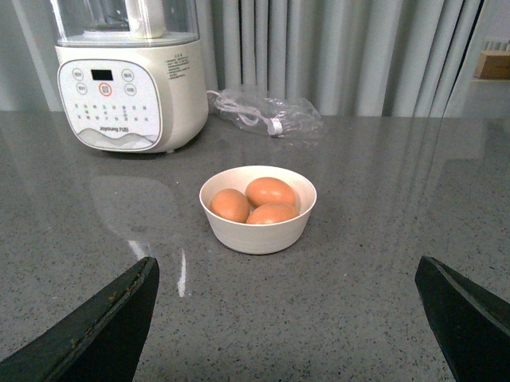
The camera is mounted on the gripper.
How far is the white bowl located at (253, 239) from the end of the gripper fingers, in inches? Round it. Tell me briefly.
I'd put it at 8 inches.

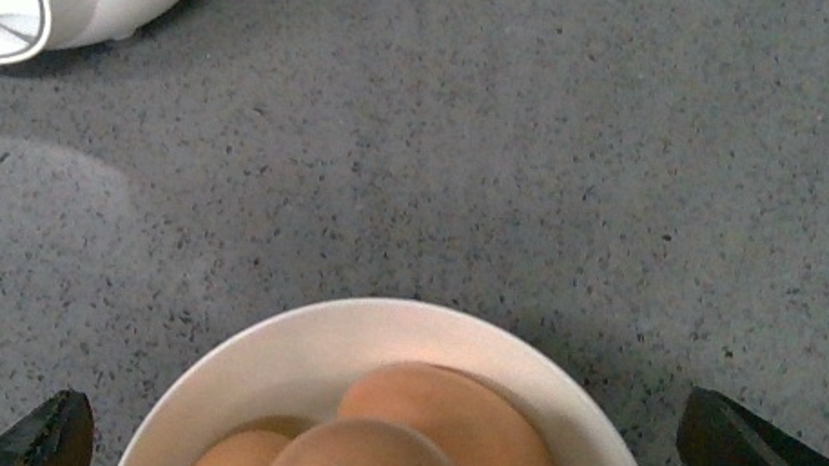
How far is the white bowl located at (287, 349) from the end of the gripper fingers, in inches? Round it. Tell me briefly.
I'd put it at 3 inches.

